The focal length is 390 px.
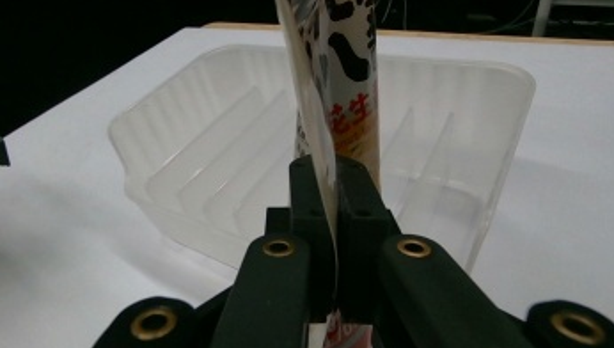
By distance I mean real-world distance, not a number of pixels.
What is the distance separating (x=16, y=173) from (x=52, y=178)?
56 mm

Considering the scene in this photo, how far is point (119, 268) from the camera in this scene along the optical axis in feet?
0.895

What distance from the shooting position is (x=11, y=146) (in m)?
0.438

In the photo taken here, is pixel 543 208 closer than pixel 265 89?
Yes

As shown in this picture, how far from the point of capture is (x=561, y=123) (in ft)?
1.019

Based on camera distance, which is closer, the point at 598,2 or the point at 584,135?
the point at 584,135

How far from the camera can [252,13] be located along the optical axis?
1363mm

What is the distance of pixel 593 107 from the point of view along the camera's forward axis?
318 millimetres

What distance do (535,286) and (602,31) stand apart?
6.060 ft

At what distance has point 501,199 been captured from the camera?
0.264m

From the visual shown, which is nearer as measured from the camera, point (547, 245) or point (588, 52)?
point (547, 245)

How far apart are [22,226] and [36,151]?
128mm

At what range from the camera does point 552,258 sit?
0.227 meters

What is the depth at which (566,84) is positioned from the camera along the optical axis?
347mm

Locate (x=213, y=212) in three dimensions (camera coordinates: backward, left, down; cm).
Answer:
(-24.9, 6.1, 2.5)

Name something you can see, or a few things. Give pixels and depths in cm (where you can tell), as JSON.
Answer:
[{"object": "pouch", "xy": [339, 66]}, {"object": "container", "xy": [208, 173], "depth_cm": 25.2}]

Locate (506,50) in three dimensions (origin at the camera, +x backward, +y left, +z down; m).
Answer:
(-0.406, -0.206, -0.128)

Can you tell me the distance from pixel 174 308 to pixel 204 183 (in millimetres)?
196
